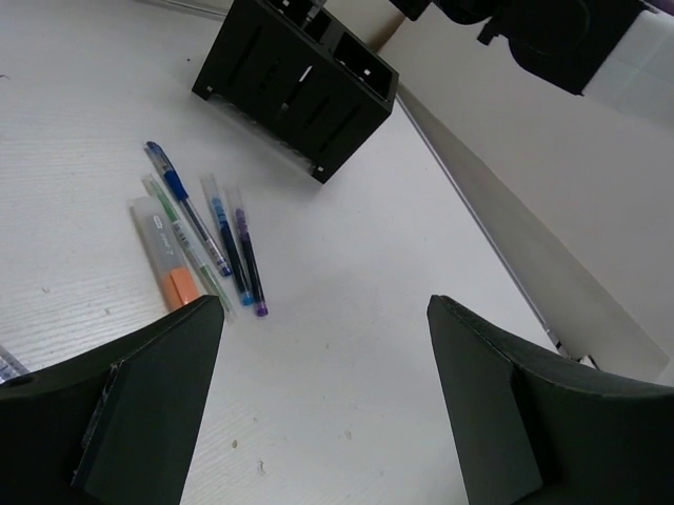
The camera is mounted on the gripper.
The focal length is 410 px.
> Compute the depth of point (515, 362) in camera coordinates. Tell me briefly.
Measured from the camera, point (515, 362) is 83 mm away.
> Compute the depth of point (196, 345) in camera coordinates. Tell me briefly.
Measured from the camera, point (196, 345) is 122 mm away.
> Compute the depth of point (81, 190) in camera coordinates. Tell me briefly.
Measured from the camera, point (81, 190) is 330 mm away.
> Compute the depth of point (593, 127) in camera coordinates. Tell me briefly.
Measured from the camera, point (593, 127) is 661 mm away.
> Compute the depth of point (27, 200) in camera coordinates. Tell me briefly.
Measured from the camera, point (27, 200) is 301 mm away.
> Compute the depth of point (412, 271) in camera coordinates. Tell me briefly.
Measured from the camera, point (412, 271) is 545 mm away.
